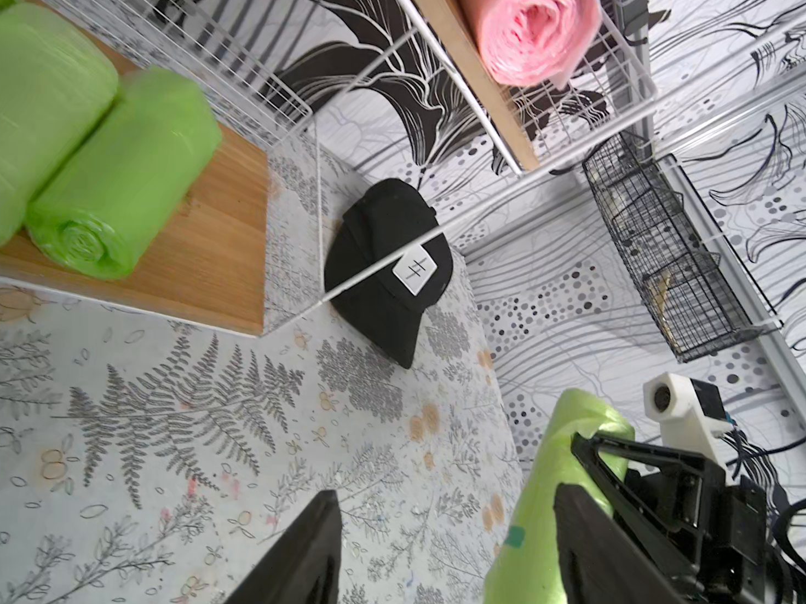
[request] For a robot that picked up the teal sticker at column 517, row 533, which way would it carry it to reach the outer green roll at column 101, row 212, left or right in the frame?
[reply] left
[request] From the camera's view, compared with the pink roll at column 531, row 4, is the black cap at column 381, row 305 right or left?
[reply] left
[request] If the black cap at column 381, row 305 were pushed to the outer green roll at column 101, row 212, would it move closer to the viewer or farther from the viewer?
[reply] closer
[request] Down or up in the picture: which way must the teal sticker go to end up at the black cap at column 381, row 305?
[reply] up
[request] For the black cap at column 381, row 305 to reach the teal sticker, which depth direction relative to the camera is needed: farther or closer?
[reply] closer
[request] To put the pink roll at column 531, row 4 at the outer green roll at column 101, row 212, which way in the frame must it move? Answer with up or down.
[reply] down
